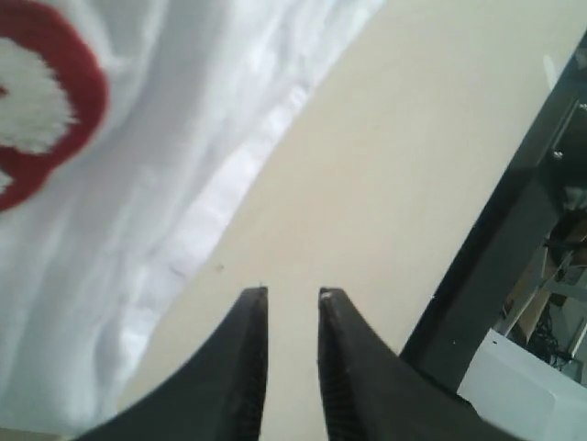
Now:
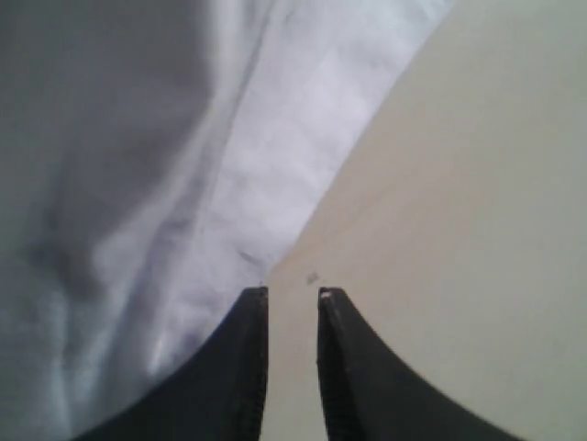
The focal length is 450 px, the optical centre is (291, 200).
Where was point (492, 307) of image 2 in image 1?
[337, 272]
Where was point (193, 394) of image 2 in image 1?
on the gripper
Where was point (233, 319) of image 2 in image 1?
on the gripper
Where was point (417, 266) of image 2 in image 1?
[289, 251]
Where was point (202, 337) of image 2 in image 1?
[150, 317]
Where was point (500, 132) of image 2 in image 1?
[336, 157]
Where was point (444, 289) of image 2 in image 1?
[307, 264]
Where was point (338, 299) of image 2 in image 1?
on the gripper
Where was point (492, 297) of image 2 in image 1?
[337, 265]
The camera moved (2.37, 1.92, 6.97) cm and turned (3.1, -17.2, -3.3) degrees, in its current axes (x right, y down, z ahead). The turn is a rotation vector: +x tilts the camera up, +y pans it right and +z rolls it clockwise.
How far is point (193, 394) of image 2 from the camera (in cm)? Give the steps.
In image 1: it moves with the camera, so can't triangulate
Depth ≈ 7.0 cm
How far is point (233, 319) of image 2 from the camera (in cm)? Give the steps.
In image 1: it moves with the camera, so can't triangulate
Depth ≈ 9.7 cm
